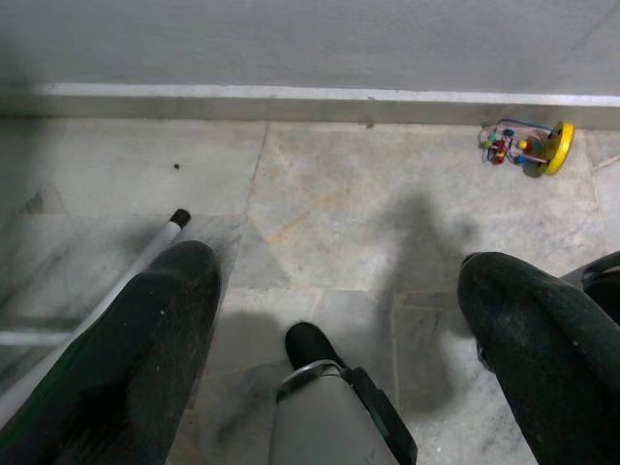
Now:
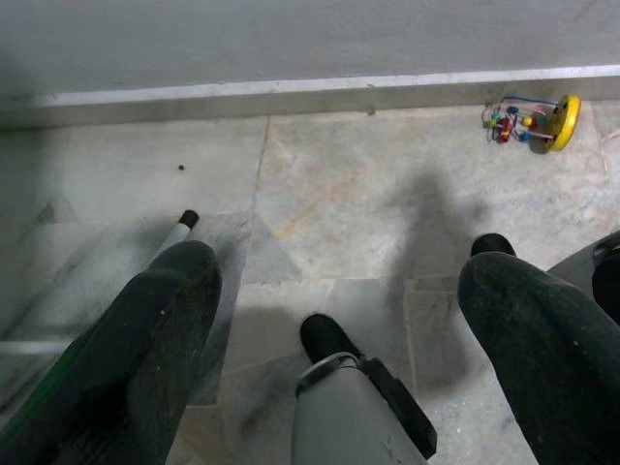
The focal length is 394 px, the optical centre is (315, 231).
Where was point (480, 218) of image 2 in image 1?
[472, 237]
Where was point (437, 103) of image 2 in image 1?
[435, 120]
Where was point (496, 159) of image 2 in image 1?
[490, 179]
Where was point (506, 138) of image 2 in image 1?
[500, 159]
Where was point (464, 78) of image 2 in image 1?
[463, 98]
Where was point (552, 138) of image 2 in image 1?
[546, 162]
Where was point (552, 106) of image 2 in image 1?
[547, 131]
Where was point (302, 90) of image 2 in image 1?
[303, 98]
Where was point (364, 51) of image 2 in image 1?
[367, 64]
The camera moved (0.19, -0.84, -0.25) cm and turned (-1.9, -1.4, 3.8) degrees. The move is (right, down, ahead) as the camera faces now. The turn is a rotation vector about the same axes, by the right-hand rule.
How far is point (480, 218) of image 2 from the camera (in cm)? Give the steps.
Same point in image 1: (472, 237)
Lens distortion: small
Without the rotation = (472, 237) rotated by (1.9, 1.4, -3.8) degrees = (483, 213)
Disparity in y = 213 - 218 = -5 px, too small to triangulate
Estimated depth ~ 65.7 cm
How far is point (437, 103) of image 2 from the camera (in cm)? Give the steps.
Same point in image 1: (435, 120)
Lens distortion: small
Without the rotation = (435, 120) rotated by (1.9, 1.4, -3.8) degrees = (439, 97)
Disparity in y = 97 - 103 = -6 px, too small to triangulate
Estimated depth ~ 66.0 cm
